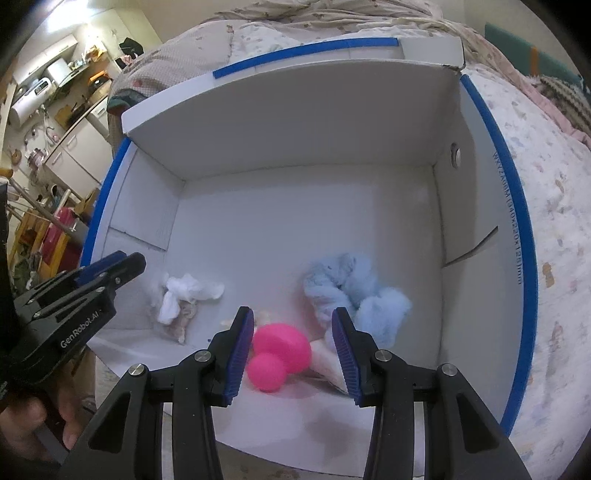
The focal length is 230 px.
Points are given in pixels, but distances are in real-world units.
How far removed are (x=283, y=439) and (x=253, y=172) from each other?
25.9 cm

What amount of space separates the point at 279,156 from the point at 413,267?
0.173 metres

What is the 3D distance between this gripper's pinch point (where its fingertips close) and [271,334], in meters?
0.032

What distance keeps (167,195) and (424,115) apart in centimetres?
30.8

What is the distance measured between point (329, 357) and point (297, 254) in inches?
3.92

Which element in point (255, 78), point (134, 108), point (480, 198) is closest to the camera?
point (480, 198)

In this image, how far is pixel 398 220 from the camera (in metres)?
0.192

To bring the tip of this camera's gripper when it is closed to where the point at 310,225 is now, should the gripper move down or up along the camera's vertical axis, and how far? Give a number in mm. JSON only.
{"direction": "up", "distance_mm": 66}

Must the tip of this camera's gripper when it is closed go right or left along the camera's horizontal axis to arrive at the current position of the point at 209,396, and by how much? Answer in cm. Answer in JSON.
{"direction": "left", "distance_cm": 2.9}

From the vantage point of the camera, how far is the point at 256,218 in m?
0.238

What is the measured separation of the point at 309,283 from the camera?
0.173 meters

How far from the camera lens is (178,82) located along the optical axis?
38.0 centimetres

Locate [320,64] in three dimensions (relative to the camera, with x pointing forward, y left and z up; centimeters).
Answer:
(11.5, -1.9, 13.3)

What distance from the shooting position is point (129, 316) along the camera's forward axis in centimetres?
21.2

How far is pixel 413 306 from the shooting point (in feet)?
0.558

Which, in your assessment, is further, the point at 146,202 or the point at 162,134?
the point at 146,202

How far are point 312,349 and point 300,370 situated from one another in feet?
0.061

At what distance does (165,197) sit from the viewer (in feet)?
0.863

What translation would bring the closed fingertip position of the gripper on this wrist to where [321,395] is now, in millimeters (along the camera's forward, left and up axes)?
(11, -19, -64)

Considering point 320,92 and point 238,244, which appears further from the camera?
point 238,244

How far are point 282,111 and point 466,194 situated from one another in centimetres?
16.1

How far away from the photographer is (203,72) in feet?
1.440

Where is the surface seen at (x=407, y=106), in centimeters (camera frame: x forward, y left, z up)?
(13.3, -8.9, 11.8)

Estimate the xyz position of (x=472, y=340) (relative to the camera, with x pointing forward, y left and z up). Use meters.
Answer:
(0.103, -0.112, -0.053)

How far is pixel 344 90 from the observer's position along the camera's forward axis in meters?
0.134

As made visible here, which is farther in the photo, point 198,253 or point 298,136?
point 198,253

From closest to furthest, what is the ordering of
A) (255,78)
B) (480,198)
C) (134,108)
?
(480,198), (255,78), (134,108)
